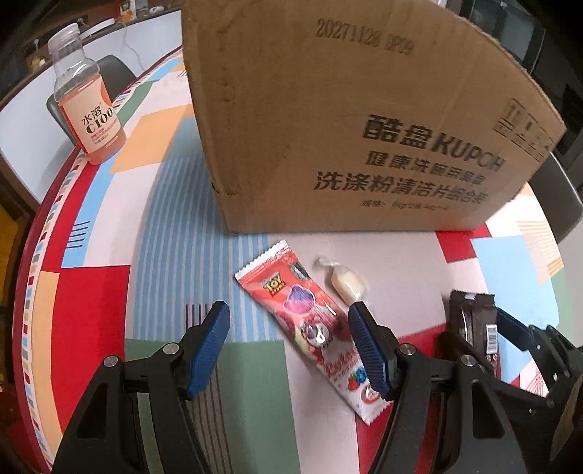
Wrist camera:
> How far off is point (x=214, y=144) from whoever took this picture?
8.1 cm.
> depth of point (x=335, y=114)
7.2 cm.
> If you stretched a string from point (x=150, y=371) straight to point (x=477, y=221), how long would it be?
24.8 cm.
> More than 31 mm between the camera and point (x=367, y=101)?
Yes.
